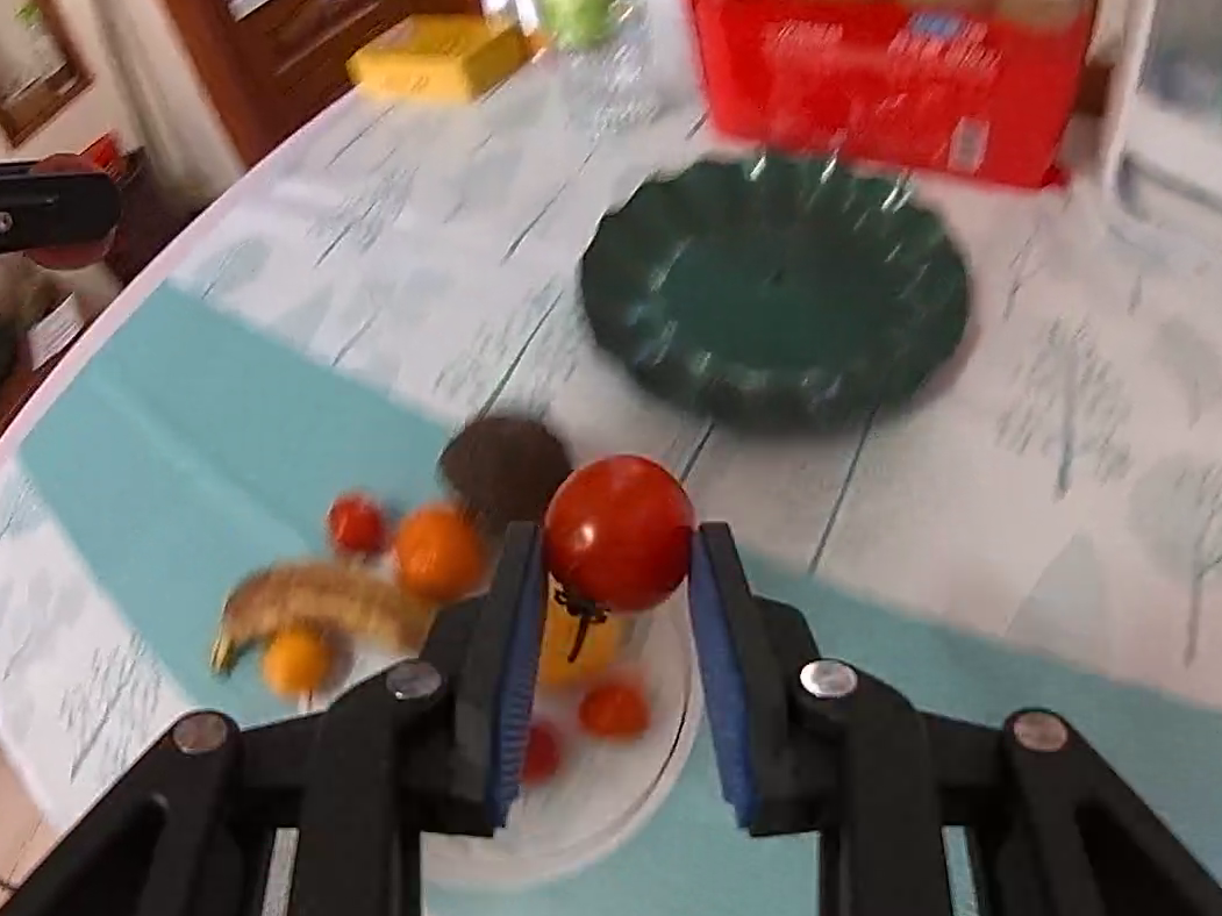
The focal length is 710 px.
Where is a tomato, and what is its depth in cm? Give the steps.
Pixel: (616, 526)
Endpoints: (609, 608), (627, 455)
Apparent size = √((627 - 609)² + (608 - 455)²) = 154 px
Real size ≈ 2.6 cm
Distance = focal length × real size / apparent size = 710 × 2.6 / 154 = 12.0 cm
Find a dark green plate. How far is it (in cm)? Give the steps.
Pixel: (772, 290)
Endpoints: (580, 291), (969, 291)
Apparent size = 969 - 580 = 389 px
Real size ≈ 23.7 cm
Distance = focal length × real size / apparent size = 710 × 23.7 / 389 = 43.3 cm
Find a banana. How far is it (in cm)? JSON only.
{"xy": [287, 594], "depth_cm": 31.5}
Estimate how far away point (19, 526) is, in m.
0.41
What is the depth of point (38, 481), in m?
0.43
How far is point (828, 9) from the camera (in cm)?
41.4
